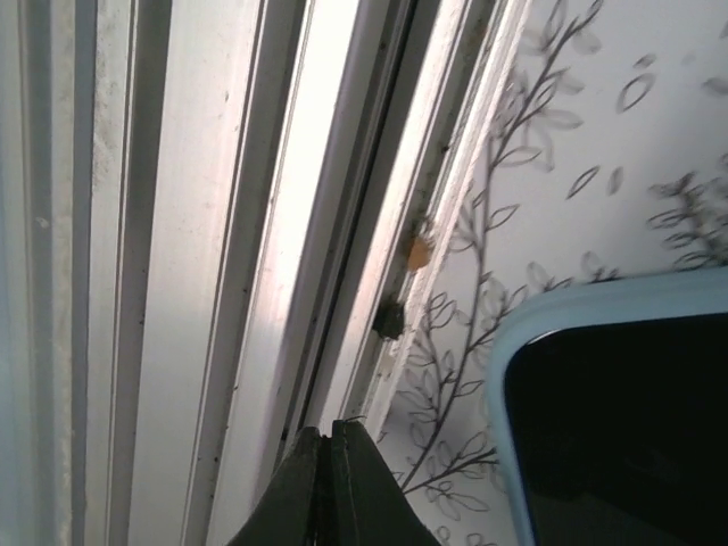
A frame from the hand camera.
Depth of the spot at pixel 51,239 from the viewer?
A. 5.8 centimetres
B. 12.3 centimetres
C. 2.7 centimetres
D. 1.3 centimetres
B. 12.3 centimetres
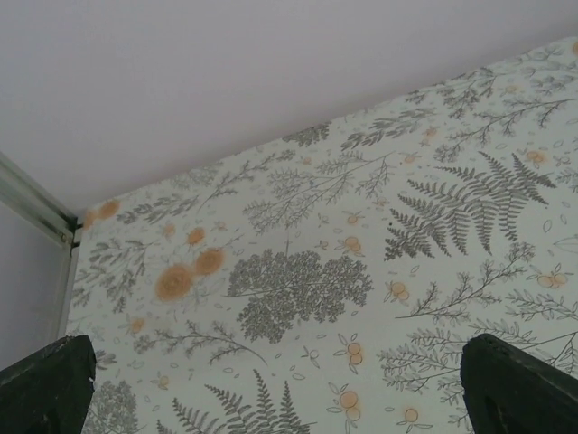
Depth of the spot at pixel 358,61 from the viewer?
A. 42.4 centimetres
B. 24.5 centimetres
A. 42.4 centimetres
